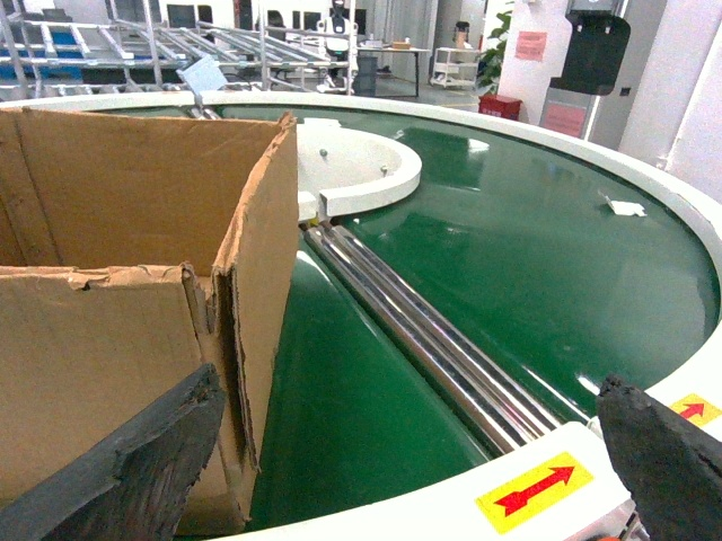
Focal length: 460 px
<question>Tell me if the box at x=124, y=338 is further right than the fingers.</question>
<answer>Nope</answer>
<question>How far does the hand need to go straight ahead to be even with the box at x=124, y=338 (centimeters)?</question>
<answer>7.3 cm</answer>
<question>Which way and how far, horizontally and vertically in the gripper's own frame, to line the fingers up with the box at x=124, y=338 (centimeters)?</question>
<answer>Left: 11.0 cm and down: 4.5 cm</answer>
